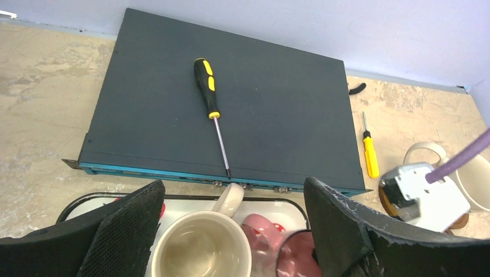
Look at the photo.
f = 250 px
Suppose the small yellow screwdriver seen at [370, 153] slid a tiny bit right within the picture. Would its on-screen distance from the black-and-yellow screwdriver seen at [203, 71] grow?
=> Yes.
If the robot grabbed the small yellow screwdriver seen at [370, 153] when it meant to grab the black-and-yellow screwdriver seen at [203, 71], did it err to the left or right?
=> Right.
